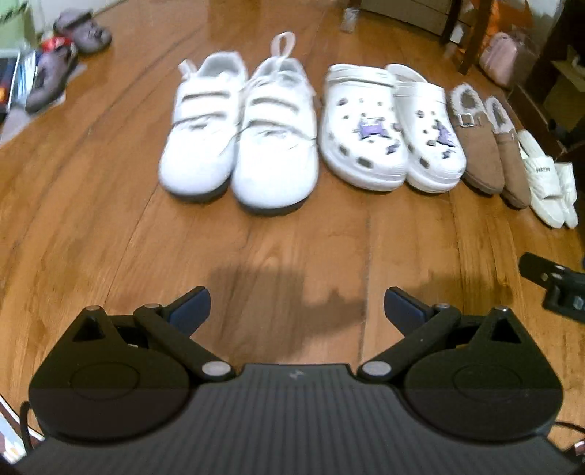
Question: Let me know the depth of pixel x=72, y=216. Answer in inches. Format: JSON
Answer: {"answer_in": 11.1}

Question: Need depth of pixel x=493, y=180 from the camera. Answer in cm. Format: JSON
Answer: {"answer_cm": 36.9}

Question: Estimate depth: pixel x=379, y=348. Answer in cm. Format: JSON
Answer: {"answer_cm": 25.7}

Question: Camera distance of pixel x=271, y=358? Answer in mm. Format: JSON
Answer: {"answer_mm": 241}

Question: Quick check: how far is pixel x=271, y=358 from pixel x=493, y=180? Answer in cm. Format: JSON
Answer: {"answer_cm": 43.0}

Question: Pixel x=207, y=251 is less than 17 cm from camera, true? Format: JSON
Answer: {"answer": false}

